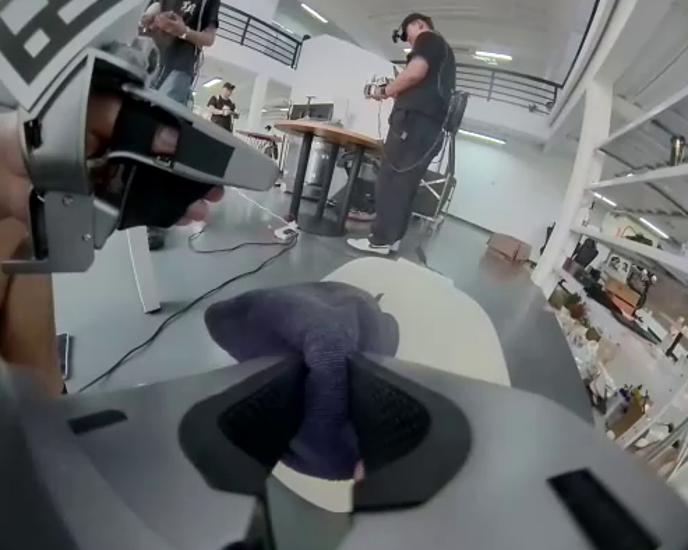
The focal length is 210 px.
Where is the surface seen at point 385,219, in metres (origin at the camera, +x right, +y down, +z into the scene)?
(0.276, -0.354, 1.328)

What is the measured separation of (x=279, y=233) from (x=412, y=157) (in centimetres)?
95.6

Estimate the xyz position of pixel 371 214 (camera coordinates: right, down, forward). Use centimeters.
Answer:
(33.5, -70.8, 239.7)

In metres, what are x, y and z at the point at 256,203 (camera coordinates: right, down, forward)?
(-0.891, -0.723, 1.938)

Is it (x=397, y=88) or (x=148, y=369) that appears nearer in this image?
(x=148, y=369)

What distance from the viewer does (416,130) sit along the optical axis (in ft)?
3.310

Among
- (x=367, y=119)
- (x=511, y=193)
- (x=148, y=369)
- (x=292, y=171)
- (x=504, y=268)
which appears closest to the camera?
(x=148, y=369)

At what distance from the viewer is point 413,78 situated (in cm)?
84.1

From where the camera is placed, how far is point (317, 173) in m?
2.423

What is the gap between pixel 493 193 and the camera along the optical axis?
4.384 metres

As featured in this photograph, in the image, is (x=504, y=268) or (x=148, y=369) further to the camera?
(x=504, y=268)

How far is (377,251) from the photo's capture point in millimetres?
1478

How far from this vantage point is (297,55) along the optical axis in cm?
361.5

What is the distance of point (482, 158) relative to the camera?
4252mm

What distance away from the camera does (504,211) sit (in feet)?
14.277

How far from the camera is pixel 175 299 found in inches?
24.20

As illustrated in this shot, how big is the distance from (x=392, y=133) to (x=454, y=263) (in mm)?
1245

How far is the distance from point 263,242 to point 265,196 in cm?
142.0

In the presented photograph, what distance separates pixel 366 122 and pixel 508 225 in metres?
4.107

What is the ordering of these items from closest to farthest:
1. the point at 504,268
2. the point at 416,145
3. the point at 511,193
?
the point at 416,145 → the point at 504,268 → the point at 511,193

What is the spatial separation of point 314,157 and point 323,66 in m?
3.126

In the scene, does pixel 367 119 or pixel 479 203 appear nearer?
pixel 367 119

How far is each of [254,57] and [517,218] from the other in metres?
7.259
